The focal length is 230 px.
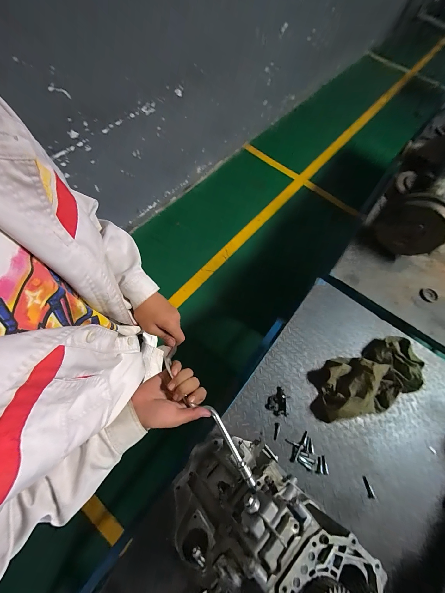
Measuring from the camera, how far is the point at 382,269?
1.11 m

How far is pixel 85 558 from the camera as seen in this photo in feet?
3.31

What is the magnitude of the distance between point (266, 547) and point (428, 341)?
39.14 inches

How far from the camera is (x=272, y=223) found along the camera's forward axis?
192.6 cm

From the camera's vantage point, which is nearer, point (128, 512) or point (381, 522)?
point (381, 522)

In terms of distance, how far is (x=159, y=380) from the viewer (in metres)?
0.42

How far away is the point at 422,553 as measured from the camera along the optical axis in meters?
0.72

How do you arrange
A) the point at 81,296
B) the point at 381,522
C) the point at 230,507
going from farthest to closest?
1. the point at 381,522
2. the point at 230,507
3. the point at 81,296

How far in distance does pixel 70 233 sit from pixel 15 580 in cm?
186.9

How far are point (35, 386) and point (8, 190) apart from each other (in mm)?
180

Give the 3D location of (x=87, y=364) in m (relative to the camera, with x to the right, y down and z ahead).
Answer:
(-0.166, 0.084, 0.267)

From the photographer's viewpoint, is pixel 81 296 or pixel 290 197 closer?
pixel 81 296

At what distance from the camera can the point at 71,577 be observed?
986mm

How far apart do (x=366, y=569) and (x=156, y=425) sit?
0.42 meters

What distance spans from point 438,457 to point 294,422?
48.6cm

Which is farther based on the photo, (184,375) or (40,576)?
(40,576)

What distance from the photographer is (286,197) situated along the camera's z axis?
211.8 cm

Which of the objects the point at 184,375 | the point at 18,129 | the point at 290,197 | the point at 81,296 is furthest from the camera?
the point at 290,197

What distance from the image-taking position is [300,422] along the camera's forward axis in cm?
78.4

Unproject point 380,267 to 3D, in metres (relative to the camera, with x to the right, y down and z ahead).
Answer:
(0.700, -0.126, 1.111)

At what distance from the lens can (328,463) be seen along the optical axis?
747 mm

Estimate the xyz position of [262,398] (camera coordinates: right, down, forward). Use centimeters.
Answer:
(13.3, 36.1, 80.8)

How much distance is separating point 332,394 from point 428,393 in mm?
381
